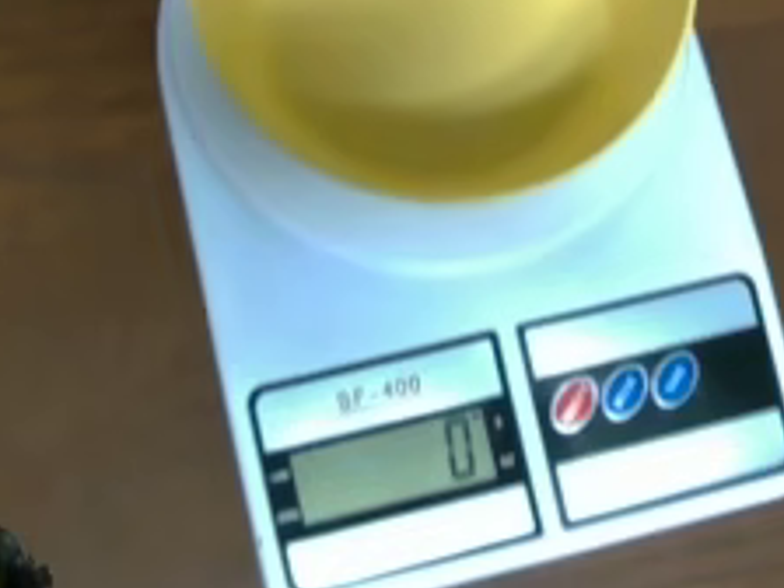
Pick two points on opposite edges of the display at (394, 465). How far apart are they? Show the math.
Real span ≈ 5.1 cm
Edge pixels: (298, 490), (488, 441)
Span in pixels = √((488 - 298)² + (490 - 441)²) = 196 px
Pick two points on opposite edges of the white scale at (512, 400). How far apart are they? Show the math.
Real span ≈ 15.1 cm
Edge pixels: (208, 300), (741, 182)
Span in pixels = √((741 - 208)² + (300 - 182)²) = 546 px
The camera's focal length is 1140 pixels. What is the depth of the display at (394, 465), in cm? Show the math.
Depth = focal length · real span / span in pixels = 1140 · 5.1 / 196 = 29.7 cm
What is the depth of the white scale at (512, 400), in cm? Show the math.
Depth = focal length · real span / span in pixels = 1140 · 15.1 / 546 = 31.5 cm
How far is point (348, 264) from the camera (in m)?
0.30
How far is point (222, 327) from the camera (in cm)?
30.0
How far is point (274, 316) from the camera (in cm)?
30.1
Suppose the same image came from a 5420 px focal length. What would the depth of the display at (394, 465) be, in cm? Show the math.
Depth = focal length · real span / span in pixels = 5420 · 5.1 / 196 = 141.0 cm
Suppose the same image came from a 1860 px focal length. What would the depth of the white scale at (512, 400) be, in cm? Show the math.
Depth = focal length · real span / span in pixels = 1860 · 15.1 / 546 = 51.4 cm
